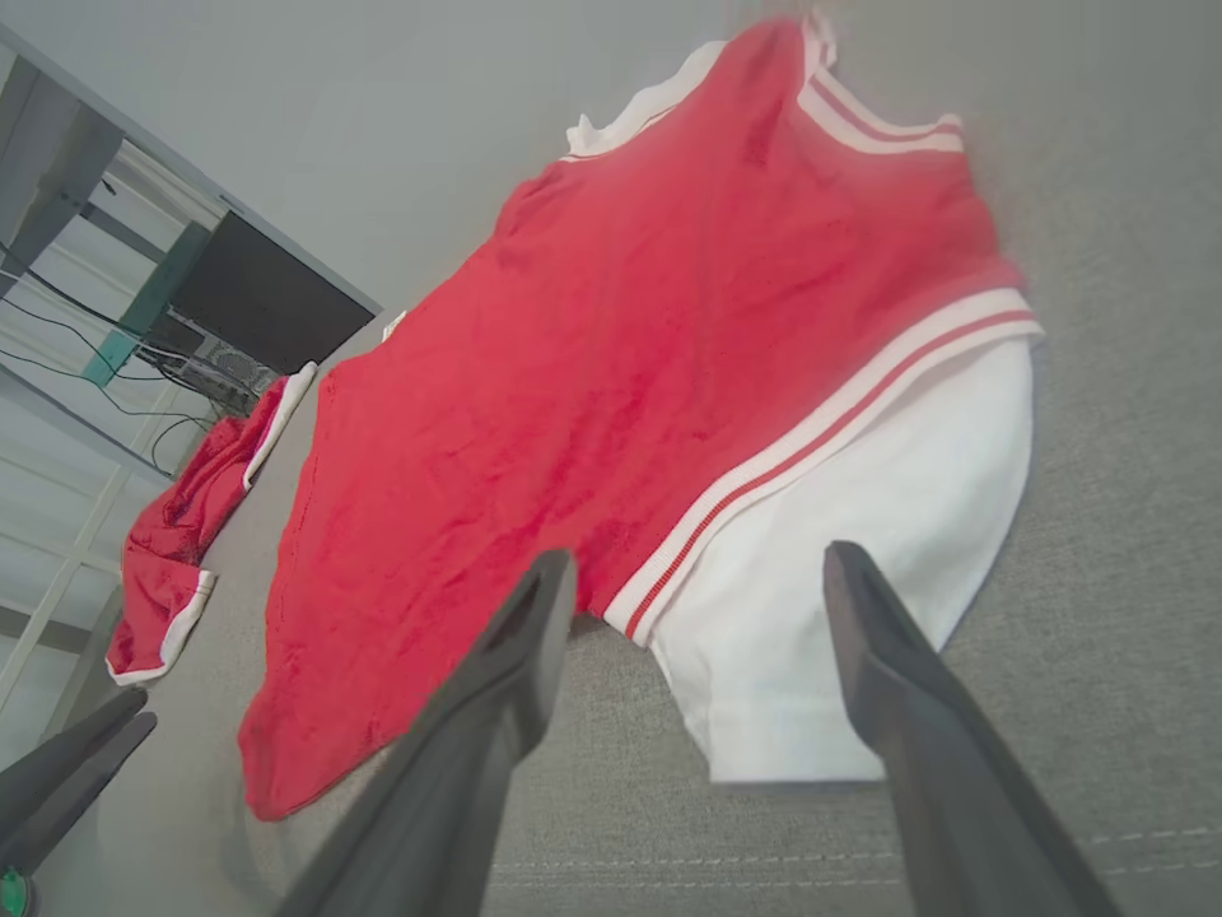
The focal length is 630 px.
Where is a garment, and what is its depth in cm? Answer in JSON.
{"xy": [740, 265], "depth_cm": 24.7}
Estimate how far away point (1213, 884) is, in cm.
11.0
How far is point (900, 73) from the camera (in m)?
0.262
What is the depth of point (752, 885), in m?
0.161
